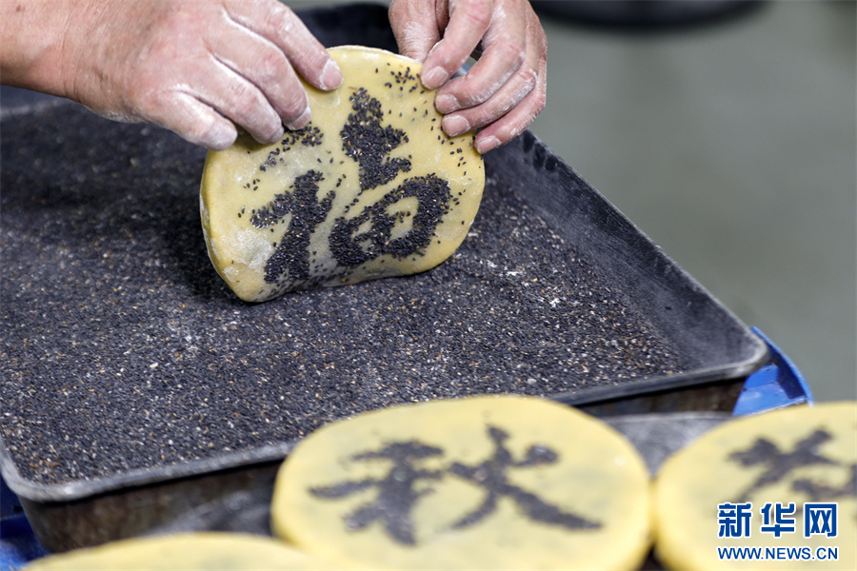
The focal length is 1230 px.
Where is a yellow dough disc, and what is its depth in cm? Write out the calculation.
Position in the image: (343, 187)
Opposite edges: (209, 253), (472, 133)
Apparent span = sqrt((472 - 209)^2 + (253 - 133)^2) = 289 px
Actual span ≈ 15.5 cm
Depth = focal length * actual span / apparent span = 1230 * 15.5 / 289 = 66.0 cm
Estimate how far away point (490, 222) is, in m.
0.763
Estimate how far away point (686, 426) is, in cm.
49.3
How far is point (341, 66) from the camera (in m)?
0.627
